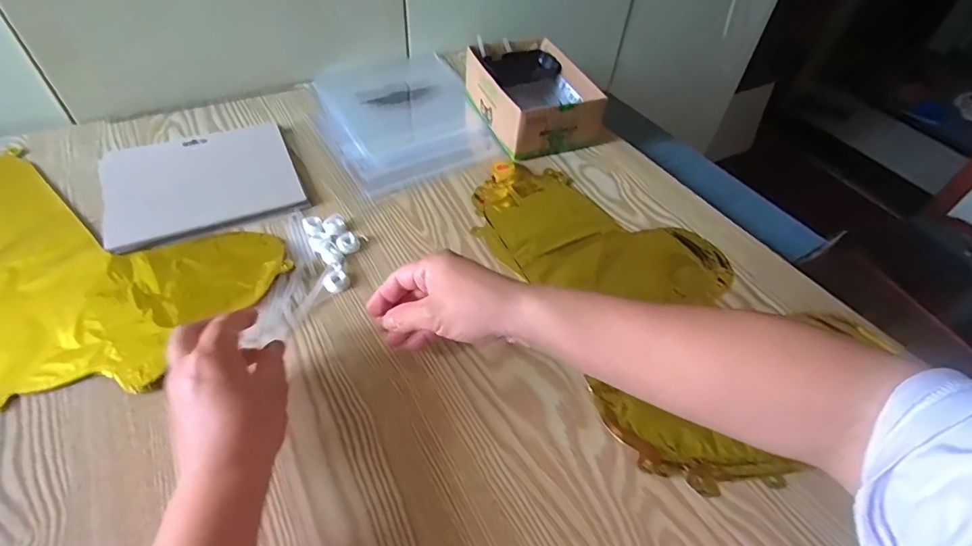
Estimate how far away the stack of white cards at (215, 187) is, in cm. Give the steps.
Edges: (100, 228), (302, 183)
Real size ≈ 23.1 cm
Size in pixels = √((302 - 100)² + (228 - 183)²) = 207 px
Focal length ≈ 480 px
Depth = focal length × real size / size in pixels = 480 × 23.1 / 207 = 53.6 cm
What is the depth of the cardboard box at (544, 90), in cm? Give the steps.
Edges: (468, 97), (607, 97)
Real size ≈ 18.8 cm
Size in pixels = 607 - 468 = 139 px
Depth = focal length × real size / size in pixels = 480 × 18.8 / 139 = 64.9 cm
